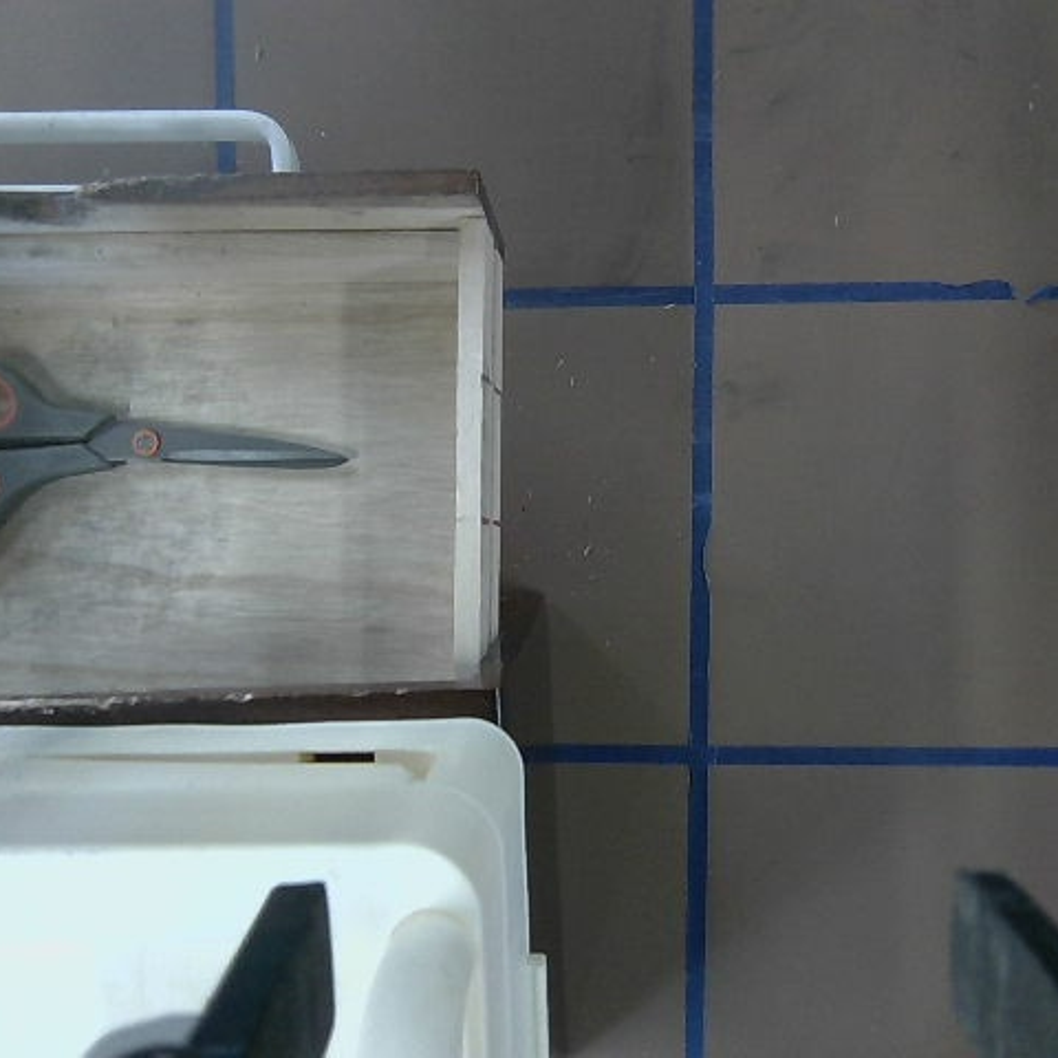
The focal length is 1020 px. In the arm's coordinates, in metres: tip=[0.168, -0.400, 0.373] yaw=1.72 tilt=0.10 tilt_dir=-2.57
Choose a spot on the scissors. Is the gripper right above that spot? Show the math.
Scissors: pixel (3, 441)
Going straight down, the gripper lands at: (619, 634)
Error right in the picture: about -0.247 m
Error up in the picture: about 0.097 m
Picture right, in the arm's axes = (cos(yaw), sin(yaw)) = (cos(1.72), sin(1.72)) = (-0.149, 0.989)
Picture up, in the arm's axes = (-sin(yaw), cos(yaw)) = (-0.989, -0.149)
Move = error right * picture right + error up * picture up = -0.247 * (-0.149, 0.989) + 0.097 * (-0.989, -0.149) = (-0.059, -0.259) m
Goal = tip + move = (0.168, -0.400) + (-0.059, -0.259) = (0.109, -0.659) m
Length of the move = sqrt((-0.059)^2 + (-0.259)^2) = 0.266 m
Lined up (within 0.02 m)? 0.266 >= 0.02, so no
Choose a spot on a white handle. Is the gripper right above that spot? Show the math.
White handle: pixel (47, 126)
Going straight down, the gripper lands at: (619, 634)
Error right in the picture: about -0.212 m
Error up in the picture: about 0.213 m
Picture right, in the arm's axes = (cos(yaw), sin(yaw)) = (cos(1.72), sin(1.72)) = (-0.149, 0.989)
Picture up, in the arm's axes = (-sin(yaw), cos(yaw)) = (-0.989, -0.149)
Move = error right * picture right + error up * picture up = -0.212 * (-0.149, 0.989) + 0.213 * (-0.989, -0.149) = (-0.179, -0.241) m
Goal = tip + move = (0.168, -0.400) + (-0.179, -0.241) = (-0.011, -0.641) m
Length of the move = sqrt((-0.179)^2 + (-0.241)^2) = 0.300 m
Lined up (within 0.02 m)? 0.300 >= 0.02, so no
